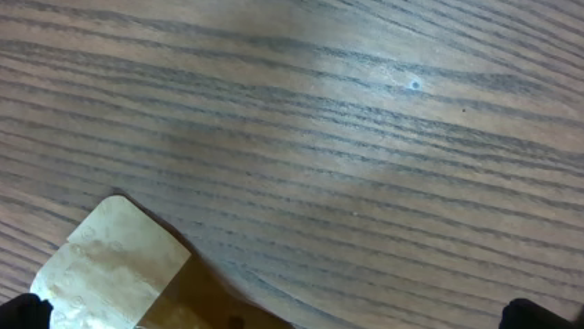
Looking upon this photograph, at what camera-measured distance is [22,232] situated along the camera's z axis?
0.20 meters

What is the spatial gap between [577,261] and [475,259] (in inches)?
1.82

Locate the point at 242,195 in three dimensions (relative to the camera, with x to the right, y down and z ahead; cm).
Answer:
(-2.2, 1.3, 19.5)

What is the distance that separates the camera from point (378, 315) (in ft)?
0.67

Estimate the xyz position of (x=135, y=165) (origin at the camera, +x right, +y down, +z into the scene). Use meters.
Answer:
(-0.067, 0.000, 0.192)

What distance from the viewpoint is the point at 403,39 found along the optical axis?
18.6 cm

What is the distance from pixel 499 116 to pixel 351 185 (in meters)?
0.07

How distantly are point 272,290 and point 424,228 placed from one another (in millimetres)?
73

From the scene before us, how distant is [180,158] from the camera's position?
0.19m

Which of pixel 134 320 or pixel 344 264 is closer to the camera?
pixel 134 320

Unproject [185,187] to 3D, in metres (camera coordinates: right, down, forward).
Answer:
(-0.046, 0.010, 0.194)

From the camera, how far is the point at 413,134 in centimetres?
19.2

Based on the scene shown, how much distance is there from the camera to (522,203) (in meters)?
0.20

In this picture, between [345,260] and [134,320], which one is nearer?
[134,320]

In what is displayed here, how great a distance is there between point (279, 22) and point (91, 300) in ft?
0.44

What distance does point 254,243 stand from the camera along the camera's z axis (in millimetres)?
198

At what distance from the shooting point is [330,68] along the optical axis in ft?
0.61

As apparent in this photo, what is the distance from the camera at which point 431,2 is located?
0.18 metres

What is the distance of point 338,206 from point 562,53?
0.11 meters

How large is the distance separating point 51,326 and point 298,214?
109 millimetres
